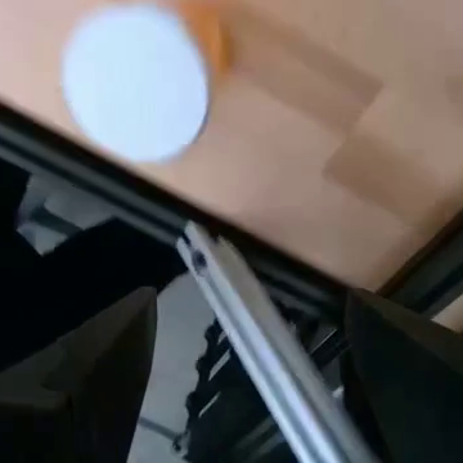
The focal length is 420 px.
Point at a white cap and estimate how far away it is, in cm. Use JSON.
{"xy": [134, 72], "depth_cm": 11.8}
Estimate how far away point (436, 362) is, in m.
0.070
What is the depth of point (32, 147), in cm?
20.8
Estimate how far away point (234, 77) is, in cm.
17.5
